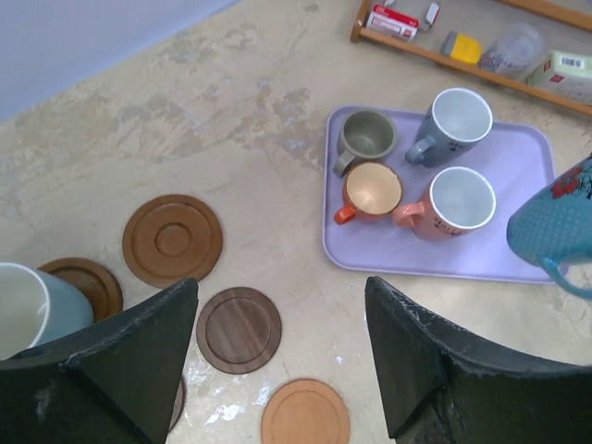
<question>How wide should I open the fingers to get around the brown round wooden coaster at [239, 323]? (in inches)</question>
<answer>3 in</answer>
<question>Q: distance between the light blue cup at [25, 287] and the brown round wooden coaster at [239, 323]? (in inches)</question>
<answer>8 in</answer>
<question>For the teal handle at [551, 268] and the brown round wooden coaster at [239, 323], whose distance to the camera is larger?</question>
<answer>the brown round wooden coaster</answer>
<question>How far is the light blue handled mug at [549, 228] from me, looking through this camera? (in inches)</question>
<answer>11 in</answer>
